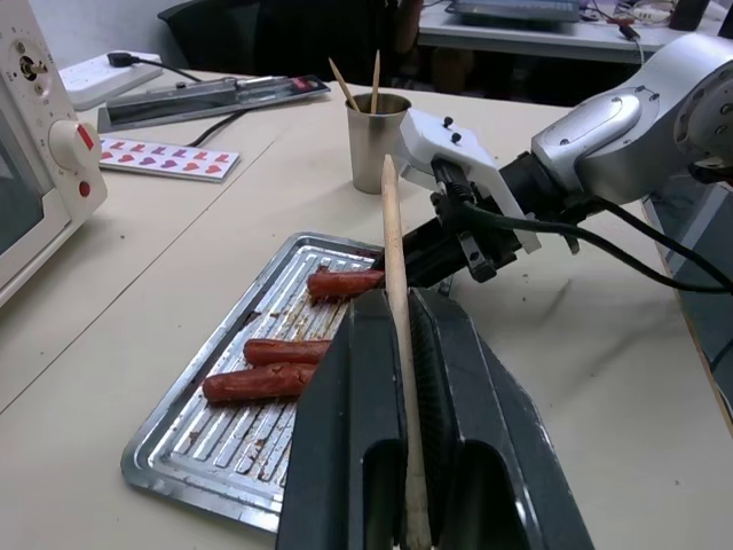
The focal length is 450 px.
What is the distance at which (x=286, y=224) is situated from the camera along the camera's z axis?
40.9cm

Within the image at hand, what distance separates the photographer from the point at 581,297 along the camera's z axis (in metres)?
0.34

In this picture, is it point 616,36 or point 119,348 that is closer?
point 119,348

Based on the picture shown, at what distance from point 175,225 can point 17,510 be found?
0.25 meters

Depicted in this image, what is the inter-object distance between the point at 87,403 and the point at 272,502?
0.13 metres

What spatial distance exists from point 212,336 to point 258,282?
0.06 m

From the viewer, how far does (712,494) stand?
0.23 meters

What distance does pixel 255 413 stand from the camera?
0.845 feet

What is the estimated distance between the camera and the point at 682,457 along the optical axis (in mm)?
243

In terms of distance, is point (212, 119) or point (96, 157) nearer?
point (96, 157)

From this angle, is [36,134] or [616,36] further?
[616,36]

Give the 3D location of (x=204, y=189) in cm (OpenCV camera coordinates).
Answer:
(-16.2, -9.1, 45.9)

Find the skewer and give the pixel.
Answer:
(395, 301)

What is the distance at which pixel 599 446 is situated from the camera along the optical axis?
24.7 centimetres

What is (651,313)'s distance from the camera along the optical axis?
0.33m

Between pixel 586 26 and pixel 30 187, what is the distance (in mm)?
1388

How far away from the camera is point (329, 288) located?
328 millimetres

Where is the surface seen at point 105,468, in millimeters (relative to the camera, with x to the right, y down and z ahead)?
(-132, 97, 229)
